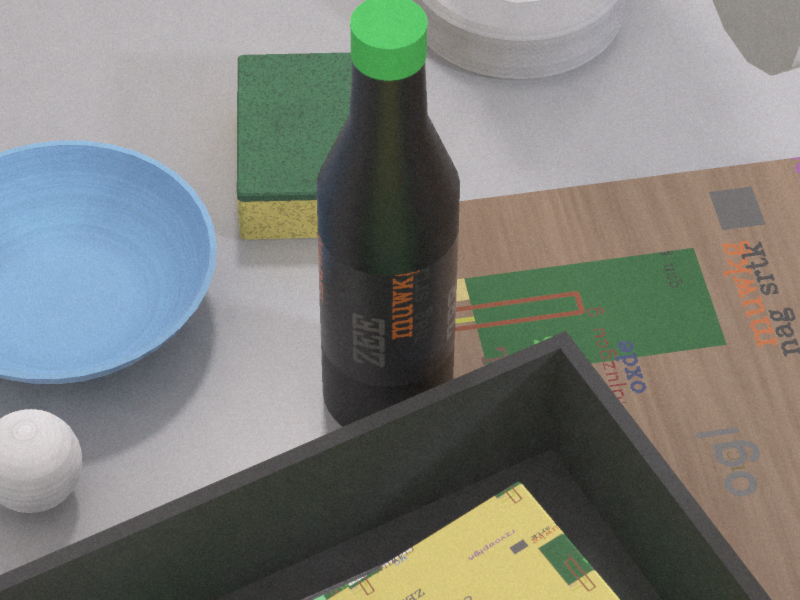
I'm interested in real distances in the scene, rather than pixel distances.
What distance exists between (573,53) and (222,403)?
274 millimetres

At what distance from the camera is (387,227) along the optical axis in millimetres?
1003

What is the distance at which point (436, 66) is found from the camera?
4.162 ft

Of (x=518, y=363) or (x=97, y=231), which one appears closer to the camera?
(x=518, y=363)

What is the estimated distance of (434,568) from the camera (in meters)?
0.91

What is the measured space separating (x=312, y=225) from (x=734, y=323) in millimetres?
206

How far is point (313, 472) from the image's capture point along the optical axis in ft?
3.35

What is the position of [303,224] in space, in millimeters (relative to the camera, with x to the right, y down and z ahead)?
(-46, -36, 1182)

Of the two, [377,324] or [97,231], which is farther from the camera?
[97,231]

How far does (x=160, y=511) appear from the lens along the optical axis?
3.262ft

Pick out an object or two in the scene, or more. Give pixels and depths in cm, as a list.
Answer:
- bottle (386,226): 100.3 cm
- sponge (286,138): 118.8 cm

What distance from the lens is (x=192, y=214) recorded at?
1160 mm

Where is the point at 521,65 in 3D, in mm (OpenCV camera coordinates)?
(62, -119, 1250)

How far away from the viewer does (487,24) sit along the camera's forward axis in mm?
1239

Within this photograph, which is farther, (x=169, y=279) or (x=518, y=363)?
(x=169, y=279)

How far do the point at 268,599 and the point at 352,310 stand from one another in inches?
5.08

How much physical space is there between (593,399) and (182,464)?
19.4 cm

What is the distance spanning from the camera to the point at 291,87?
1210 mm
